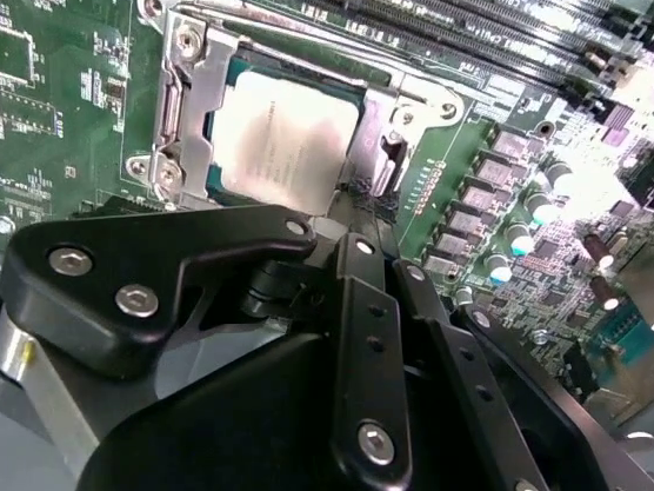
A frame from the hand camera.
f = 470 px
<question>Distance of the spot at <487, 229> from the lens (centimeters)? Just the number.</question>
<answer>17.2</answer>
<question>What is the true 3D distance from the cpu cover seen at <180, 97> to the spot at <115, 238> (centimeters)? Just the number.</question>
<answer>8.1</answer>
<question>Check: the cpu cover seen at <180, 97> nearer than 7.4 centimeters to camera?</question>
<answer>no</answer>
